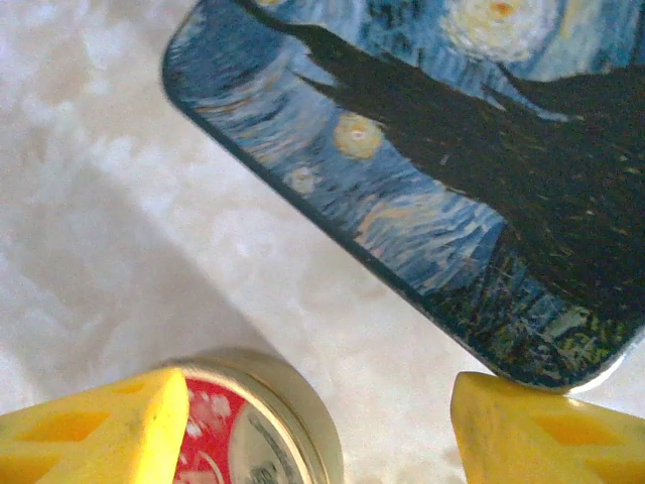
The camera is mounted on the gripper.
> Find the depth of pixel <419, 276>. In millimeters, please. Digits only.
69
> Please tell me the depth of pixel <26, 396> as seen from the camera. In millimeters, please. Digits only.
203
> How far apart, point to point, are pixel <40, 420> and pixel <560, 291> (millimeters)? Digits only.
89
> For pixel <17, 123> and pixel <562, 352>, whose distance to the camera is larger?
pixel <17, 123>
